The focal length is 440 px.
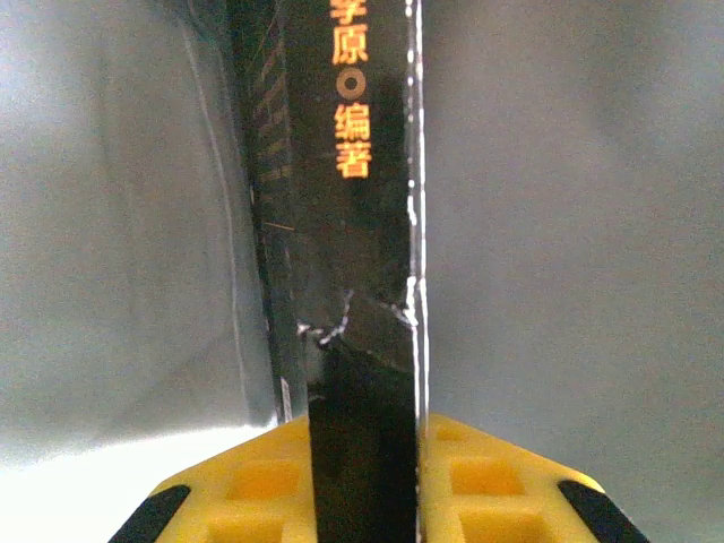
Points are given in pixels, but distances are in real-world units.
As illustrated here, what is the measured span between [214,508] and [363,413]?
0.025m

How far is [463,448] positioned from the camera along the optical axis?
0.074m

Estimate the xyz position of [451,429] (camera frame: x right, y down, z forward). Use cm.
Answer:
(1.6, 2.9, 8.1)

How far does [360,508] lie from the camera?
2.20 inches

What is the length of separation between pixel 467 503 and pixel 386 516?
1.2 centimetres

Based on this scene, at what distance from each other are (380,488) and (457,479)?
0.78 inches

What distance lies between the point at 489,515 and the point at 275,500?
0.095 ft

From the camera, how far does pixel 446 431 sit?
3.16 inches

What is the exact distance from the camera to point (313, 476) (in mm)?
55

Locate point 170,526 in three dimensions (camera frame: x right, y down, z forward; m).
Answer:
(-0.025, 0.032, 0.055)

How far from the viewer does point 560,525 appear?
0.179ft

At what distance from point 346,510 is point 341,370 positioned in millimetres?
19

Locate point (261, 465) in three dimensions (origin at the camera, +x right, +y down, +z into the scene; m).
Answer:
(-0.017, 0.031, 0.070)

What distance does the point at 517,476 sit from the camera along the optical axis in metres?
0.067

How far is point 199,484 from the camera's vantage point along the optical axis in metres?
0.064

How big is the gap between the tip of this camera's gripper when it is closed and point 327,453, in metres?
0.041

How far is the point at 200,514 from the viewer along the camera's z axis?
0.057 meters

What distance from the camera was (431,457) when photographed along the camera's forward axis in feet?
0.232
